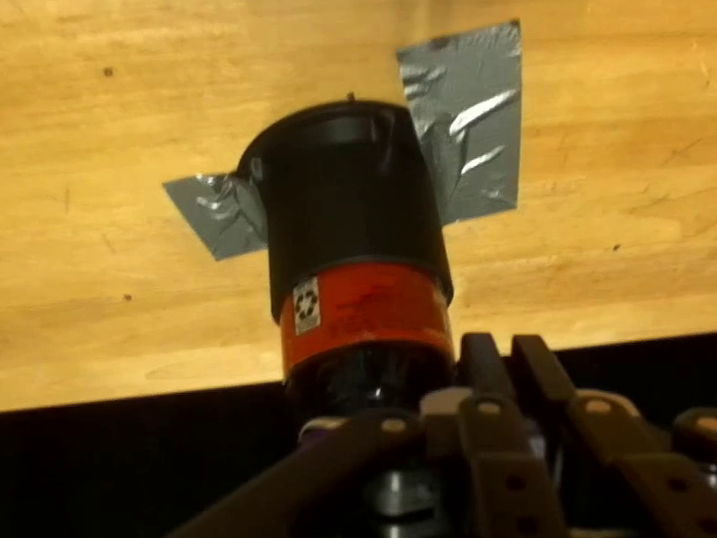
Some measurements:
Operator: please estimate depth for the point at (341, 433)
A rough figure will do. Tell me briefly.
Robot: The point at (341, 433) is at a depth of 117 millimetres.
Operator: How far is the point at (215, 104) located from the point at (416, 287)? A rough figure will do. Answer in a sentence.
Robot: distance from the point at (215, 104) to the point at (416, 287) is roughly 111 millimetres
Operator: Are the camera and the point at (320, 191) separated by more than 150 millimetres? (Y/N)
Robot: Y.
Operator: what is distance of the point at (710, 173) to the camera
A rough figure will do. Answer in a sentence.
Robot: The range from the camera to the point at (710, 173) is 357 millimetres.
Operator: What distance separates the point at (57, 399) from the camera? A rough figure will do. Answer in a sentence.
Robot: The distance between the lens and the point at (57, 399) is 513 millimetres.
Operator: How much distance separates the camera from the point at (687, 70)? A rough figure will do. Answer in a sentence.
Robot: From where the picture was taken, the point at (687, 70) is about 290 millimetres away.
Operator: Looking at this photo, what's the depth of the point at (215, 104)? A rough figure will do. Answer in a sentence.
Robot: The z-distance from the camera to the point at (215, 104) is 280 millimetres.
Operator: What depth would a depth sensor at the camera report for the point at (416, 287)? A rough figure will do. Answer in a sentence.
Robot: The image puts the point at (416, 287) at a depth of 266 millimetres.
